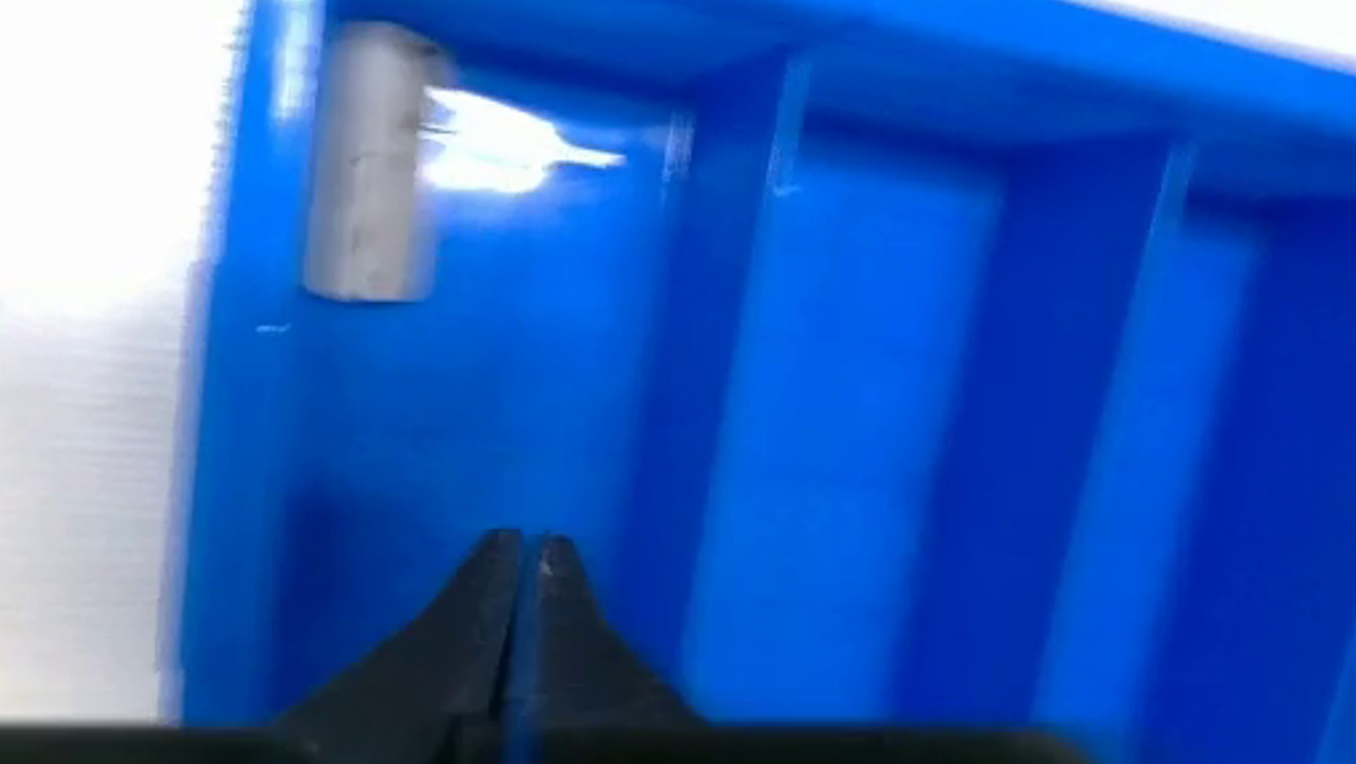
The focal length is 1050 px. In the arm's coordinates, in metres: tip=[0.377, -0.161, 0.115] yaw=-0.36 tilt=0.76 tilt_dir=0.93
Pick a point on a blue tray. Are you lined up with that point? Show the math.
Blue tray: at (954, 335)
Spot straight below the gripper: (438, 445)
Error right in the picture ≈ 0.130 m
Error up in the picture ≈ 0.023 m
Picture right, in the arm's axes = (cos(yaw), sin(yaw)) = (cos(-0.36), sin(-0.36)) = (0.936, -0.352)
Picture up, in the arm's axes = (-sin(yaw), cos(yaw)) = (0.352, 0.936)
Move = error right × picture right + error up × picture up = 0.130 × (0.936, -0.352) + 0.023 × (0.352, 0.936) = (0.130, -0.024) m
Target = tip + move = (0.377, -0.161) + (0.130, -0.024) = (0.507, -0.185) m
Length of the move = √(0.130² + (-0.024)²) = 0.132 m
Lined up (within 0.02 m)? 0.132 ≥ 0.02, so no
